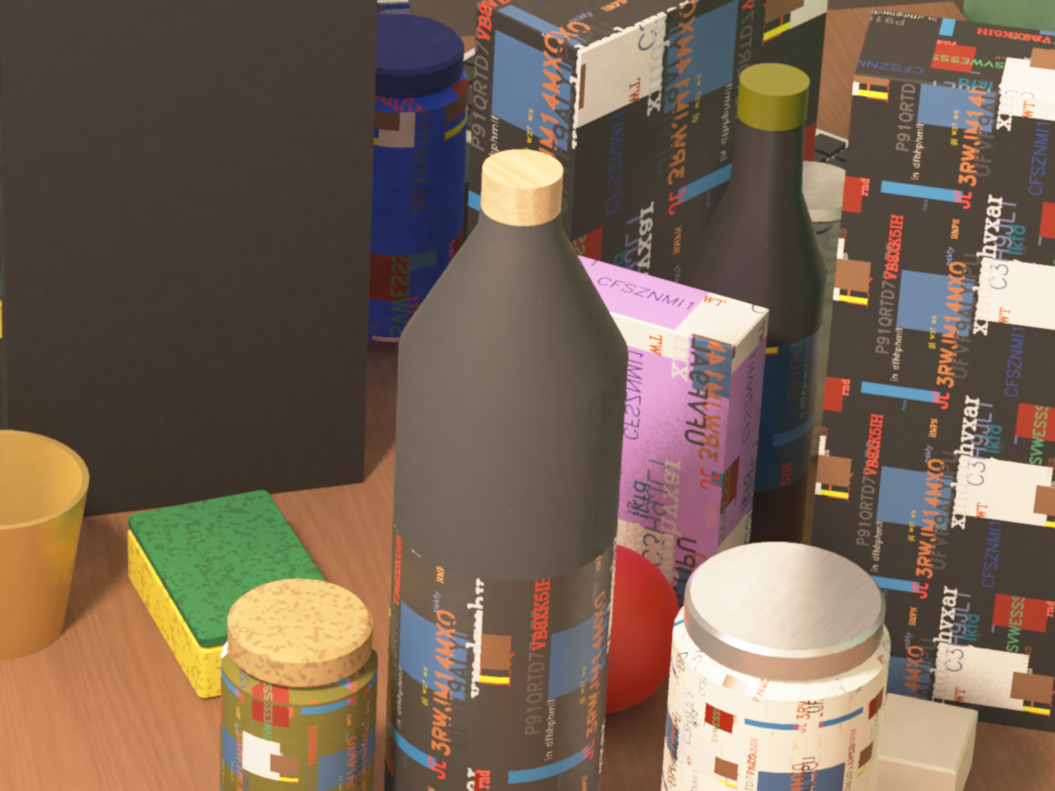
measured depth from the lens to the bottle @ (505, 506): 1.68 metres.
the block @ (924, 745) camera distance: 1.84 metres.
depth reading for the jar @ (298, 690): 1.73 metres.
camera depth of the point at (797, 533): 2.01 metres.
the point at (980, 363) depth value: 1.81 metres.
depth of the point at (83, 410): 1.98 metres.
